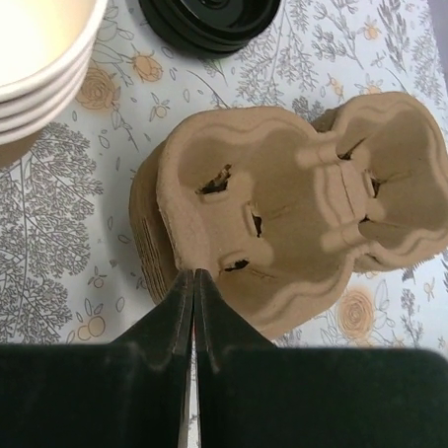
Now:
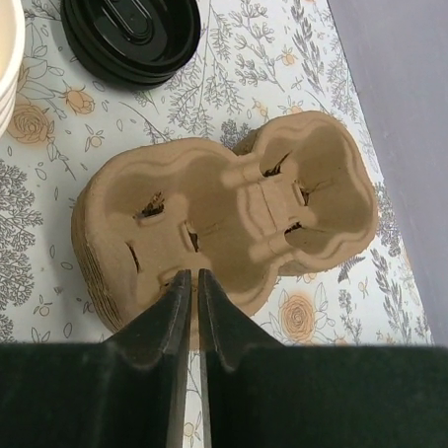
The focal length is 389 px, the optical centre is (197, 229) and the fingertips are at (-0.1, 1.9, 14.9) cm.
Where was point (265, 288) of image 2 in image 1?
[340, 279]
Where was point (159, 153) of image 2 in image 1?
[238, 118]
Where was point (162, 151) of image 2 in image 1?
[242, 116]
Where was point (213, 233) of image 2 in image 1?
[281, 217]
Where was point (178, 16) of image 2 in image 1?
out of view
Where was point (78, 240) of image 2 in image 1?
[136, 213]
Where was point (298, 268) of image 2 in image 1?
[368, 263]
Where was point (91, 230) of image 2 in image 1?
[164, 194]
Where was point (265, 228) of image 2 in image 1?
[343, 215]
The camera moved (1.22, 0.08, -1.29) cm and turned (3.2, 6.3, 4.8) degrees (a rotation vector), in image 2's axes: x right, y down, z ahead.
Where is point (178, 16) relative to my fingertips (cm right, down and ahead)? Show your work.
Match in image 1: out of view, so can't triangulate
Depth by eye ≈ 27.4 cm
Right of the camera ≈ -1.4 cm
Down from the camera ≈ -15.2 cm
Offset = (right, down, depth) - fingertips = (-1.4, -15.2, 27.4) - (-0.1, 1.9, 14.9) = (-1.3, -17.1, 12.5) cm
Is that point where the fingertips would close? no
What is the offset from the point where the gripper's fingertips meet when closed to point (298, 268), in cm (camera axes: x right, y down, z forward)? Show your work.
Match in image 1: (368, 263)
Lens distortion: small
Corrected for the turn = (368, 263) rotated by (-3.2, -6.3, -4.8) degrees = (323, 271)
Parallax in x = 323 - 298 = 25 px
Pixels from centre = 323 - 197 = 126 px
Depth = (focal length · move right - pixels from centre · move ahead) / parallax = (389 · 1.22 - 126 · (-1.29)) / 25 = (474.58 - (-162.54)) / 25 = 637.12 / 25 = 25.5 cm
Right of the camera = (x - centre x) · depth / focal length = (298 - 197) · 25.5 / 389 = 6.6 cm
Down from the camera = (y - centre y) · depth / focal length = (268 - 229) · 25.5 / 389 = 2.6 cm
Offset = (right, down, depth) - fingertips = (6.6, 2.6, 25.5) - (-0.1, 1.9, 14.9) = (6.7, 0.7, 10.6) cm
Is that point where the fingertips would close? no
